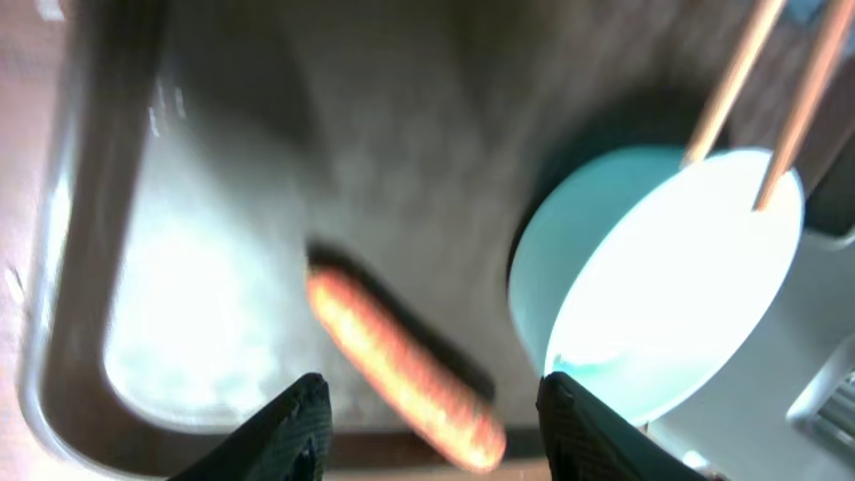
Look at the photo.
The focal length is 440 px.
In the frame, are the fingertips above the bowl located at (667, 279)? No.
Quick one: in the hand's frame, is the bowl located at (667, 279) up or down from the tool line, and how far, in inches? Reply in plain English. The TCP, moving up or down in the end effector's frame to center on the bowl located at (667, 279), needs to go 1.4 in down.
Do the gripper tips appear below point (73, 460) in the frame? No.
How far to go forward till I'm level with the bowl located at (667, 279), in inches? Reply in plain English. The forward distance from the fingertips along the gripper's pointing direction to the bowl located at (667, 279) is 4.2 in.
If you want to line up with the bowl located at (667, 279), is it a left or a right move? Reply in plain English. To line up with the bowl located at (667, 279), the gripper must shift right.
